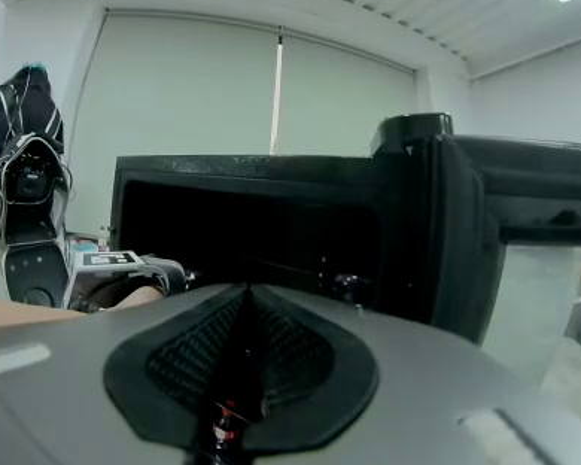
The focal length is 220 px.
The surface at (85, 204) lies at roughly 1368mm from the camera.
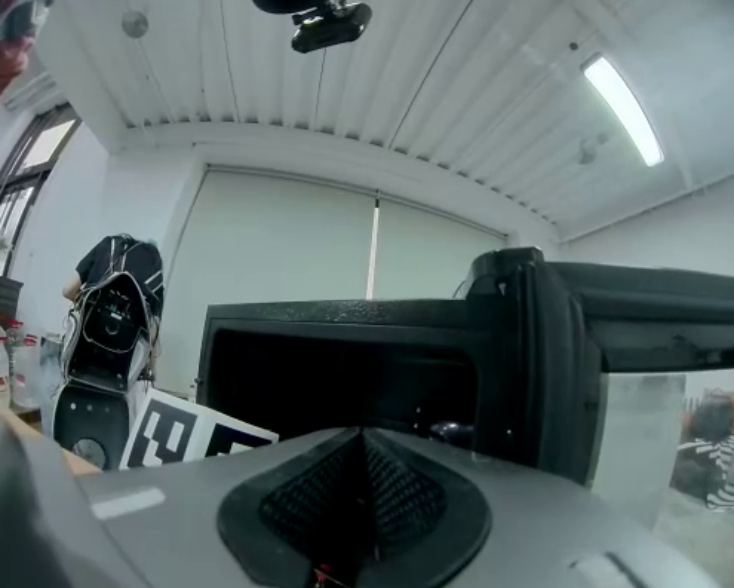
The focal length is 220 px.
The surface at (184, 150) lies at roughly 1588mm from the camera.
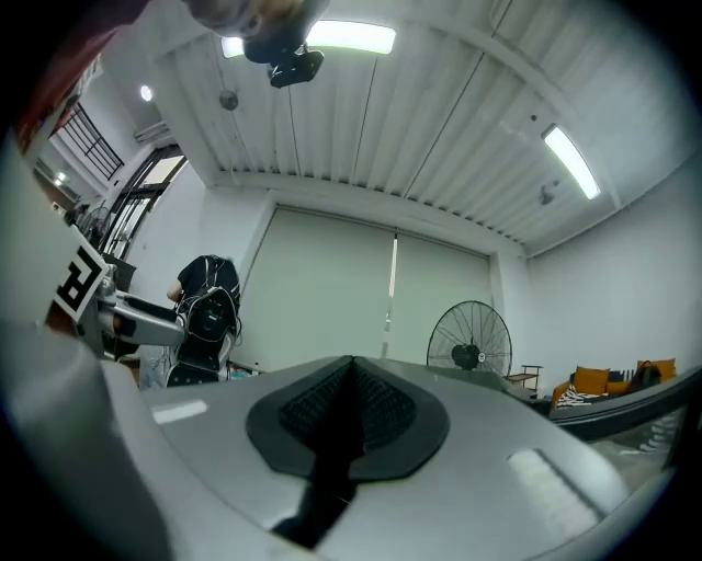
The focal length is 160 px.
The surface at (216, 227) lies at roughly 1727mm from the camera.
